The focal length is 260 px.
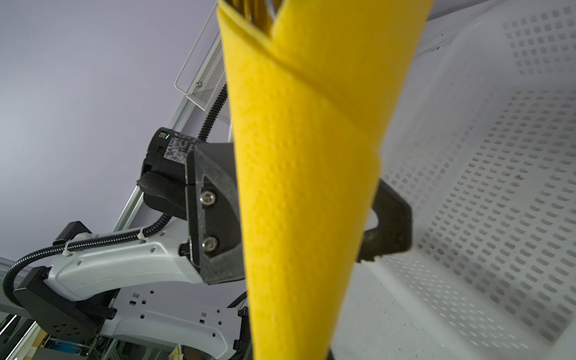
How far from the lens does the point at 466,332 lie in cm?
23.5

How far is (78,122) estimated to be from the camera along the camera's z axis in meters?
0.569

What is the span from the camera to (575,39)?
11.32 inches

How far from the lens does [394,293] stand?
284 mm

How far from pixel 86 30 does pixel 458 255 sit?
764mm

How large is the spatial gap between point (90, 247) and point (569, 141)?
583mm

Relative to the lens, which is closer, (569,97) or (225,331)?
(569,97)

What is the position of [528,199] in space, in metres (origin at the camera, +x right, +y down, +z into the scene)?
(0.284, 0.021, 0.311)

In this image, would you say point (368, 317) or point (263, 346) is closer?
point (263, 346)

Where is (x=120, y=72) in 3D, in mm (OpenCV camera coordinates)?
(-364, -218, 565)

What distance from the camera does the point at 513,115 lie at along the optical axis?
1.204ft

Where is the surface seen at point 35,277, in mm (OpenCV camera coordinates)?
(-295, 106, 305)

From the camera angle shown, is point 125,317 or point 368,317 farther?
point 368,317

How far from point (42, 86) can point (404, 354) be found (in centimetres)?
79.4

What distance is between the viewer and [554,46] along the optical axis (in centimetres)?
30.8

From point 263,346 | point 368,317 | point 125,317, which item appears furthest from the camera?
point 368,317

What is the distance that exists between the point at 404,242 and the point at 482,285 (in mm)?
298

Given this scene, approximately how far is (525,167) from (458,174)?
0.080 meters

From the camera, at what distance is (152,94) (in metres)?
0.591

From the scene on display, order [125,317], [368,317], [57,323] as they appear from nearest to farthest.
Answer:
[57,323]
[125,317]
[368,317]

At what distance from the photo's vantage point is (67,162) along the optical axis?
58.6 centimetres

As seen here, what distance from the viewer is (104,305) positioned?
14.15 inches

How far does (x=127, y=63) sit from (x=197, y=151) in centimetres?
58.0
